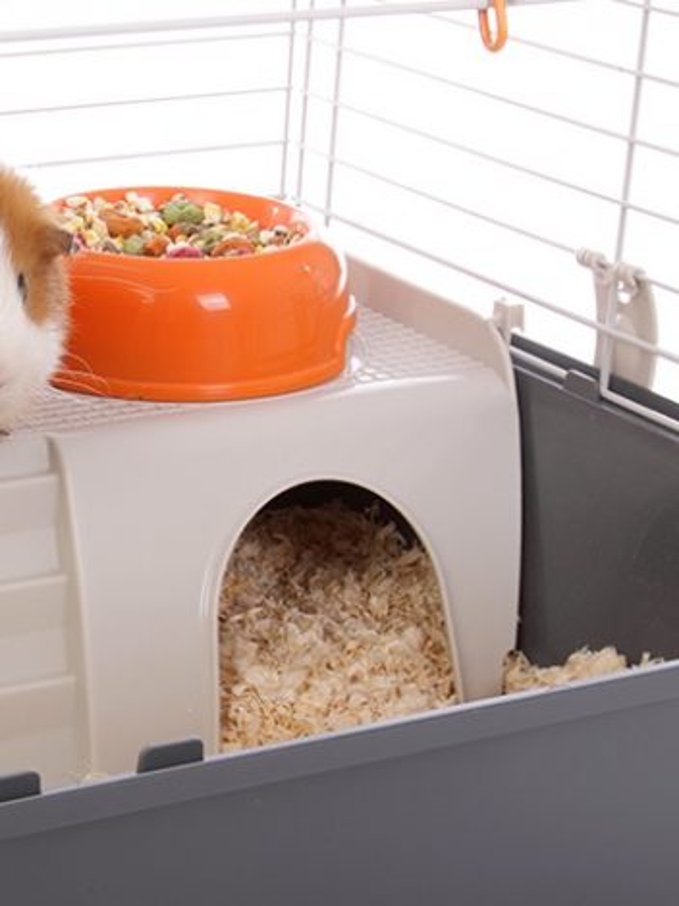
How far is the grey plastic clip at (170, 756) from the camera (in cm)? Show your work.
Edges: (137, 762), (204, 748)
Actual size ≈ 2.5 cm
Apparent size = √((204 − 137)² + (762 − 748)²) = 68 px
Focal length ≈ 3640 px
Depth = focal length × actual size ÷ apparent size = 3640 × 2.5 ÷ 68 = 133.8 cm
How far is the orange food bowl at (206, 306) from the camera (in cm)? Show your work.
Edges: (72, 297), (354, 299)
Actual size ≈ 12.1 cm
Apparent size = √((354 − 72)² + (299 − 297)²) = 282 px
Depth = focal length × actual size ÷ apparent size = 3640 × 12.1 ÷ 282 = 156.2 cm
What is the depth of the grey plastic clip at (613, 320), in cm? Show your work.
Edges: (613, 260), (635, 385)
Actual size ≈ 5.7 cm
Apparent size = √((635 − 613)² + (385 − 260)²) = 127 px
Depth = focal length × actual size ÷ apparent size = 3640 × 5.7 ÷ 127 = 163.4 cm
